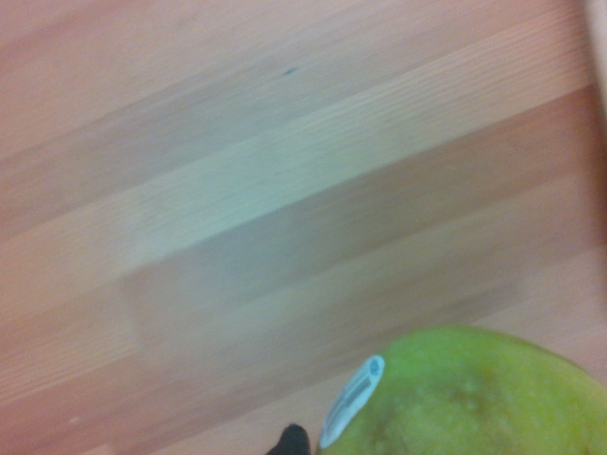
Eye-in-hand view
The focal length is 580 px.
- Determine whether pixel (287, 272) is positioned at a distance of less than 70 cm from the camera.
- yep
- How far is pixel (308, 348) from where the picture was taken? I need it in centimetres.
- It's about 29.7 cm away.
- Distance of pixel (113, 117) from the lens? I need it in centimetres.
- Maybe 28.6 cm.
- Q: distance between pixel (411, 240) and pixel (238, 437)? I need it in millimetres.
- About 134 mm.
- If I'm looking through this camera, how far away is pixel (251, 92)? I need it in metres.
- The camera is 0.283 m from pixel (251, 92).
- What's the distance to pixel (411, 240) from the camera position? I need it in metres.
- It's roughly 0.289 m from the lens.
